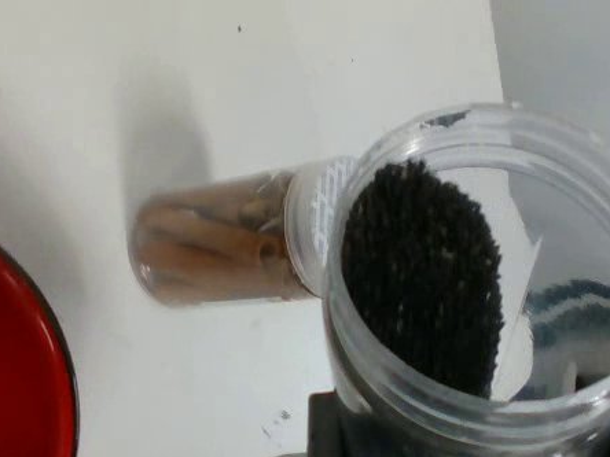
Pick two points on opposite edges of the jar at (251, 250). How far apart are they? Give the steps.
Real size ≈ 5.8 cm
Endpoints: (236, 178), (261, 298)
Size in the image = sqrt((261 - 236)^2 + (298 - 178)^2) = 123 px
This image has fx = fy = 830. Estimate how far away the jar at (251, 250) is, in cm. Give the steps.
Depth = focal length * real size / size in the image = 830 * 5.8 / 123 = 39.1 cm
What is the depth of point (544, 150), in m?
0.17
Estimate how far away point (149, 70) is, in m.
0.43
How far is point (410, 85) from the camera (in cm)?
65.0
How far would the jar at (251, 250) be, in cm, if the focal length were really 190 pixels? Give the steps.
Depth = focal length * real size / size in the image = 190 * 5.8 / 123 = 9.0 cm
